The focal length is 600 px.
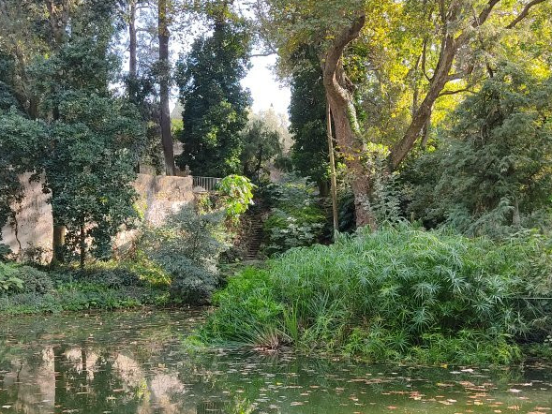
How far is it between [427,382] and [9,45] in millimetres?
18509

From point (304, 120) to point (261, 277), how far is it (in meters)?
12.1

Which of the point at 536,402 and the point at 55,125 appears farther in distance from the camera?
the point at 55,125

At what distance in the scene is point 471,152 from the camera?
13.3 m

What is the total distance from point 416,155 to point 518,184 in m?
5.94

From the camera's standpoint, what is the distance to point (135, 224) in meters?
19.3

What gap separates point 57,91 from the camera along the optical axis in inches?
712

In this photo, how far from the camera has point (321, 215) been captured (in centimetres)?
1980

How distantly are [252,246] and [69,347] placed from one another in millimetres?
12933

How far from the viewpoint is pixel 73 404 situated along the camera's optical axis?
5.86 meters

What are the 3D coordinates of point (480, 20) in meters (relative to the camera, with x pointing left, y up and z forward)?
(-4.38, 4.02, 14.06)

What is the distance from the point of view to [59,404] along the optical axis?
585 cm

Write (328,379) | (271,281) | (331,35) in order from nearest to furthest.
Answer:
(328,379), (271,281), (331,35)

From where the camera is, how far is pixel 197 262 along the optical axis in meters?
16.5

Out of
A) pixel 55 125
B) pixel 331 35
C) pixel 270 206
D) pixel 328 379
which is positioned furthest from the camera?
pixel 270 206

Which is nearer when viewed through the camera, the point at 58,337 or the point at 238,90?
the point at 58,337

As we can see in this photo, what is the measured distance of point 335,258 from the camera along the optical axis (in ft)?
30.8

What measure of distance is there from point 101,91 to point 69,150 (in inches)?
104

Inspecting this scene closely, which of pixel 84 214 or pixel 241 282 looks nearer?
pixel 241 282

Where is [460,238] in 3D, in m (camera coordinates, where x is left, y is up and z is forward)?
(-2.69, -0.48, 9.21)

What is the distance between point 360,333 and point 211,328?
2710 mm

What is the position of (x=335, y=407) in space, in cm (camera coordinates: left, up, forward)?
(-57, -196, 580)

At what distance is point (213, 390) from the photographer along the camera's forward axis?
6596mm
